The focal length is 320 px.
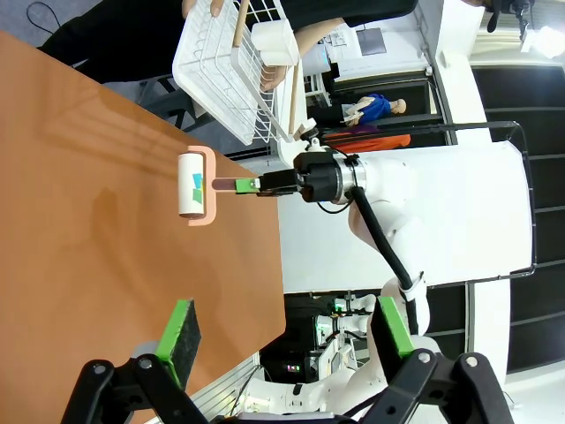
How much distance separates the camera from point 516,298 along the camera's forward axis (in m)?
3.06

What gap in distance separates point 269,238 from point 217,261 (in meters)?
0.39

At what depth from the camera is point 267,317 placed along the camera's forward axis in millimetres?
1037

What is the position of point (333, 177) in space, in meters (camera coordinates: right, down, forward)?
(0.088, -0.068, 0.544)

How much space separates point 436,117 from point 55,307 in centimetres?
395.2

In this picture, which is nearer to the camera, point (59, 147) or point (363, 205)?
point (59, 147)

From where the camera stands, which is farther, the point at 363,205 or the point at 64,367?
the point at 363,205

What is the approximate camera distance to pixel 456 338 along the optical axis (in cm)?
329.2

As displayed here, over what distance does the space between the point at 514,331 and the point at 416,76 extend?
349.4 cm

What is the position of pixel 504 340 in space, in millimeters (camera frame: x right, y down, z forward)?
(2660, 1480, 2973)

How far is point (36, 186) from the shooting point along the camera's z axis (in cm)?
33.0

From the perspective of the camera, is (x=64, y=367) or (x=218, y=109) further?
(x=218, y=109)

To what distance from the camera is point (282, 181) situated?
517 millimetres

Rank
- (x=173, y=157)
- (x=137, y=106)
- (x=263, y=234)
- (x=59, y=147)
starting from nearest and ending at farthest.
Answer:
(x=59, y=147) < (x=137, y=106) < (x=173, y=157) < (x=263, y=234)

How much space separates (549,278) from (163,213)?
4283 millimetres

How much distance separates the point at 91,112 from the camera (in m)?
0.43

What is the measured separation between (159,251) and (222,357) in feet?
1.10

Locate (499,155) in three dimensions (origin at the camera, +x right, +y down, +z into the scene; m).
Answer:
(1.005, -0.286, 1.227)

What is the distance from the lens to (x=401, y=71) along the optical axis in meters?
3.68

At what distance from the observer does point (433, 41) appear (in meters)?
3.20

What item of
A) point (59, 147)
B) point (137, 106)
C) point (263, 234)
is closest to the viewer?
point (59, 147)

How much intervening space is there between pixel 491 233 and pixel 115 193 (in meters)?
1.44

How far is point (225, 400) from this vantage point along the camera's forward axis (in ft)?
2.89
